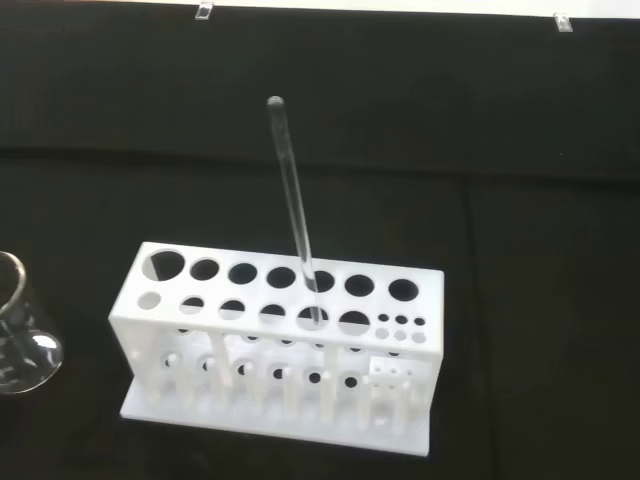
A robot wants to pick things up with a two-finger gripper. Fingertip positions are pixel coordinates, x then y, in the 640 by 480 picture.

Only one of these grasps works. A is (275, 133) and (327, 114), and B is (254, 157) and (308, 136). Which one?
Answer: B

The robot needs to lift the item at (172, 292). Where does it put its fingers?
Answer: [[238, 163], [327, 139]]

